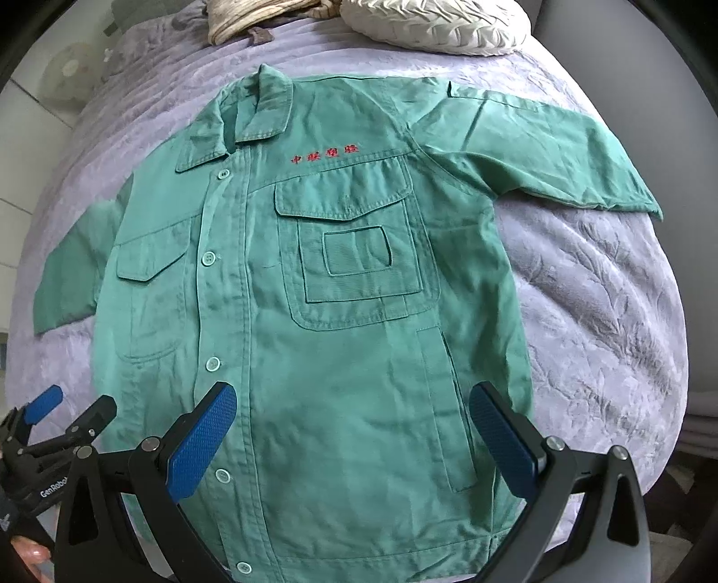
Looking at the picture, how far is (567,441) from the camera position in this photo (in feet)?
0.575

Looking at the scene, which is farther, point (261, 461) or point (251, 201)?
point (251, 201)

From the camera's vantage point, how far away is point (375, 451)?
0.191 m

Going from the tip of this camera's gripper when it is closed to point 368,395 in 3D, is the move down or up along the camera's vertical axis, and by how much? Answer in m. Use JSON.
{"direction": "down", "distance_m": 0.033}

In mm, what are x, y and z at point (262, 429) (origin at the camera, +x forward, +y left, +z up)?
(198, 74, -102)

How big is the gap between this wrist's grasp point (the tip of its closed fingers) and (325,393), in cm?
8.4

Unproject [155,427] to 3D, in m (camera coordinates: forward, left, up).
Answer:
(0.222, 0.219, -0.136)

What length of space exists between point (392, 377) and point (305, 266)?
0.399 ft

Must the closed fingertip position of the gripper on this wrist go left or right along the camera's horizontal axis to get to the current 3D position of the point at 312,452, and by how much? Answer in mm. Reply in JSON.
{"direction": "left", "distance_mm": 33}

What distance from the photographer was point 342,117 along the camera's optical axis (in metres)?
0.266

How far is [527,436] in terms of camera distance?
0.218 ft

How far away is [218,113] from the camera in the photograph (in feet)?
0.948

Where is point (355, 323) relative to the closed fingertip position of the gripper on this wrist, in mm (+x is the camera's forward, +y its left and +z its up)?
(96, 0, 20)

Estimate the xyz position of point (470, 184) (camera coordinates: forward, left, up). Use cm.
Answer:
(22.7, -11.0, 11.3)

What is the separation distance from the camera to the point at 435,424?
0.643 ft

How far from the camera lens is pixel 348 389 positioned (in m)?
0.205

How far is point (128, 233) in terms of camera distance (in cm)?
28.2

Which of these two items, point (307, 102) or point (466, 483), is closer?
point (466, 483)

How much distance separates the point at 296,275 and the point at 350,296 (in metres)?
0.053

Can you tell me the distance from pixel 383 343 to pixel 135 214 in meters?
0.379

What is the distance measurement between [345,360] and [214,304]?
14.0cm

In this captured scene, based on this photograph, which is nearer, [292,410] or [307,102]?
[292,410]

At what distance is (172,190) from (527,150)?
1.453 ft

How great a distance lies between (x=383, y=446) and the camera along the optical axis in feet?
0.630

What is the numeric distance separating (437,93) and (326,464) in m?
0.415
